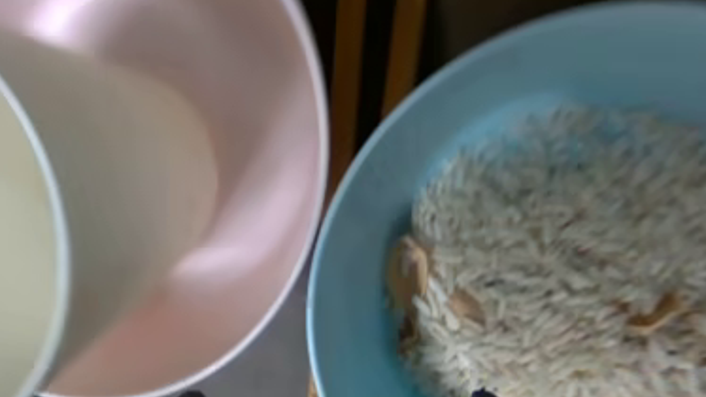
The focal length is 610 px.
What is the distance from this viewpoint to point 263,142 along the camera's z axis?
17.1 centimetres

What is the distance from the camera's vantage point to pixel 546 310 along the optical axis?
0.518ft

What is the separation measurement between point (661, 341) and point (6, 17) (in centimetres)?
18.7

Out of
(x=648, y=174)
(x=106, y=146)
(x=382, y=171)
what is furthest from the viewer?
(x=648, y=174)

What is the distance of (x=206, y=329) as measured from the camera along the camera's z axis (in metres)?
0.15

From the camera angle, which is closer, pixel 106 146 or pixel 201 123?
pixel 106 146

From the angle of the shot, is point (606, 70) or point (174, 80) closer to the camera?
point (606, 70)

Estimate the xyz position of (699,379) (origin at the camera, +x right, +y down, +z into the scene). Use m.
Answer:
(0.087, 0.046, 0.155)

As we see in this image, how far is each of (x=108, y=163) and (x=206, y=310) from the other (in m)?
0.07

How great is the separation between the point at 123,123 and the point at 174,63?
0.06 meters

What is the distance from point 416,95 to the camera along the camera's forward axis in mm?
118

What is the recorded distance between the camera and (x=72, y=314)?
94mm

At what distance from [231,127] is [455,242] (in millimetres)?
70

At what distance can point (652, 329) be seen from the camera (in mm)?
155

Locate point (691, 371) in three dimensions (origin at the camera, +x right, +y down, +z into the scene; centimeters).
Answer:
(8.5, 4.4, 15.5)

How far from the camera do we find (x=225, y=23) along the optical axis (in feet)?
0.55

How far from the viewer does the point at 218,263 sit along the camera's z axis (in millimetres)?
173

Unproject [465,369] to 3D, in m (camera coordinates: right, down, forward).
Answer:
(0.029, 0.045, 0.161)

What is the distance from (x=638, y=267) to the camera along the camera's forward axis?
6.19 inches

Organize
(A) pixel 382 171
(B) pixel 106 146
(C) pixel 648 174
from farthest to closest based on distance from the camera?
(C) pixel 648 174 > (A) pixel 382 171 > (B) pixel 106 146

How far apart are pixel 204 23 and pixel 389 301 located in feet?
0.30

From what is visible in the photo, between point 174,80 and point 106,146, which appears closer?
point 106,146
